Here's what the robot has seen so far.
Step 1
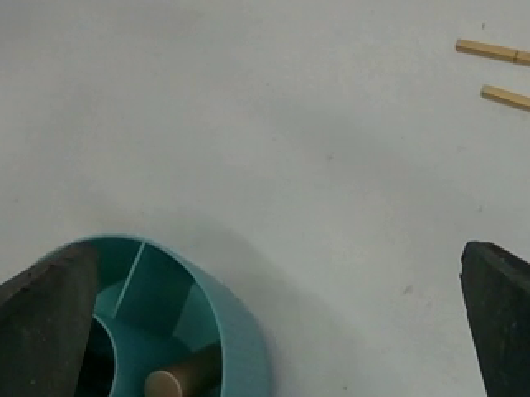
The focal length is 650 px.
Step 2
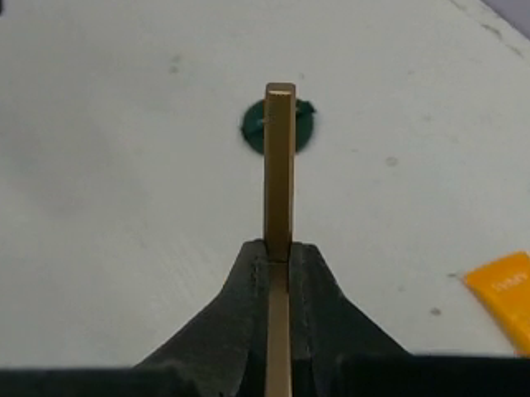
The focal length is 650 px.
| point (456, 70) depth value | 478mm |
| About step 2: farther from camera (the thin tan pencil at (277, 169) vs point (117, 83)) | point (117, 83) |
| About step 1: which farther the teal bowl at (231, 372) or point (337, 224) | point (337, 224) |
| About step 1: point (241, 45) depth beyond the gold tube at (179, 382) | 181mm |
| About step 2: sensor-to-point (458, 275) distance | 398mm |
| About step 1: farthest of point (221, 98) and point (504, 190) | point (221, 98) |
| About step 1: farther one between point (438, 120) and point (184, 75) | point (184, 75) |
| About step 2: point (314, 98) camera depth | 473mm |
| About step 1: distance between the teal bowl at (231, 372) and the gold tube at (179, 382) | 29mm |
